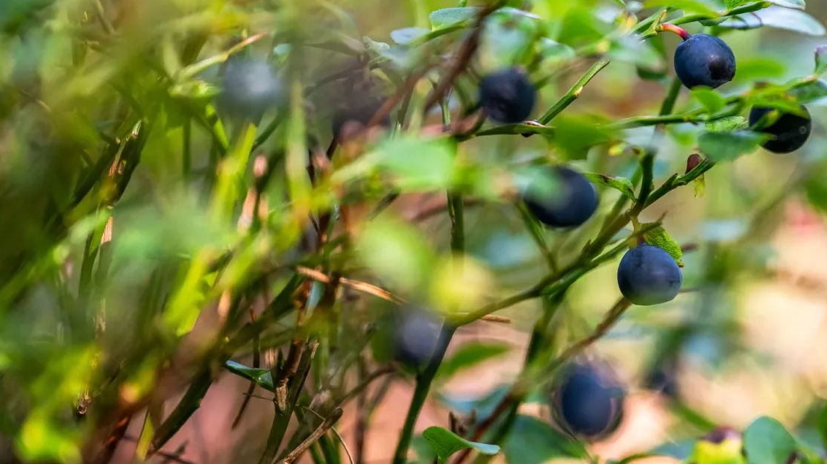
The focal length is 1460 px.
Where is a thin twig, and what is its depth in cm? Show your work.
Location: (375, 290)
Edges: (293, 269), (506, 324)
Size in the image = √((506 - 293)² + (324 - 269)²) = 220 px
Real size ≈ 2.4 cm
Distance = focal length × real size / size in the image = 1460 × 2.4 / 220 = 15.9 cm
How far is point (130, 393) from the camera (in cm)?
15.5
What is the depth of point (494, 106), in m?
0.167
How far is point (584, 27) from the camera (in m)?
0.177
